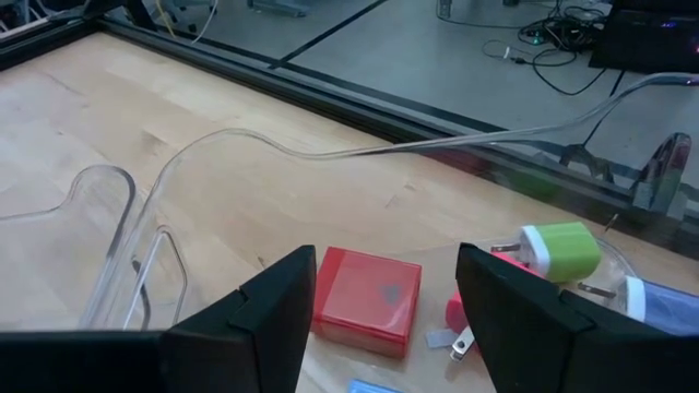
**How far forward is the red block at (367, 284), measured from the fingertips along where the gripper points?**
6.6 cm

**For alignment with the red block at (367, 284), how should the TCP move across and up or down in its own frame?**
0.2 cm left, 5.4 cm down

